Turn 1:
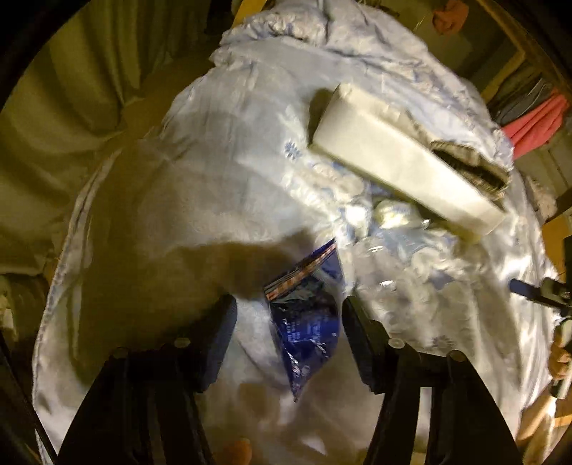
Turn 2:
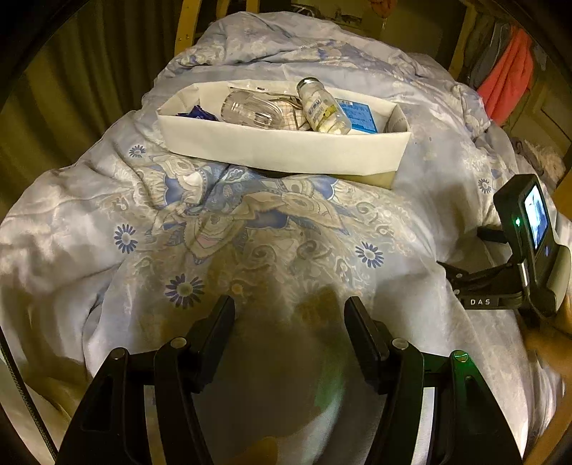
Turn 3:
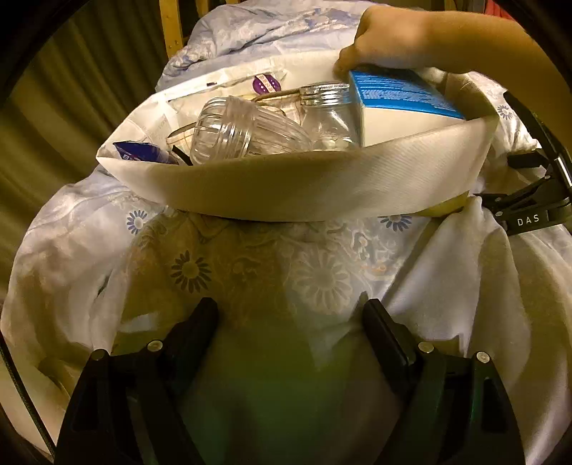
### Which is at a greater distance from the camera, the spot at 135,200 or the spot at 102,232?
My answer is the spot at 135,200.

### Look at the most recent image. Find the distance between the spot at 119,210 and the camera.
Around 179 millimetres.

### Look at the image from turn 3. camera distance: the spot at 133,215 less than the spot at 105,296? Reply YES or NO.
NO

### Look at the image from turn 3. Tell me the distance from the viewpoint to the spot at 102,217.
167 millimetres.

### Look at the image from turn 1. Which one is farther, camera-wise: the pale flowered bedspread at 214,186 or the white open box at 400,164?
Probably the white open box.

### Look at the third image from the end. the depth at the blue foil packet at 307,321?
102 millimetres.

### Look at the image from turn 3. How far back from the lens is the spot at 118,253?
168 millimetres, roughly.

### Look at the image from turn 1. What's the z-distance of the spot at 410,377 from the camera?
I'd estimate 55 millimetres.

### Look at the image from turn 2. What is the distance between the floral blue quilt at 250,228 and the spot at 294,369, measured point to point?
Straight line: 119 millimetres.

